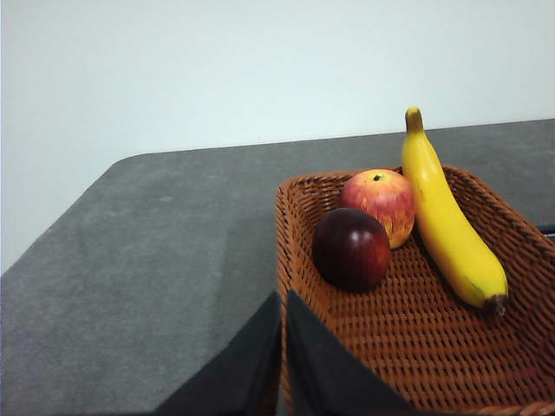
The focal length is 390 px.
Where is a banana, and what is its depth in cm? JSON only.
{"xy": [473, 270], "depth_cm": 29.1}
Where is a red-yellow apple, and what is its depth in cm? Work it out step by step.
Location: (380, 192)
Endpoints: (354, 175), (413, 225)
Apparent span = √((413 - 354)² + (225 - 175)²) = 77 px
Real span ≈ 7.1 cm
Distance = focal length · real span / apparent span = 390 · 7.1 / 77 = 36.0 cm
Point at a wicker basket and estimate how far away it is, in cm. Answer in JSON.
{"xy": [452, 357], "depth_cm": 26.7}
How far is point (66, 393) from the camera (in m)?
0.272
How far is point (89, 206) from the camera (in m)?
0.544
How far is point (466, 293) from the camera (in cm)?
29.1
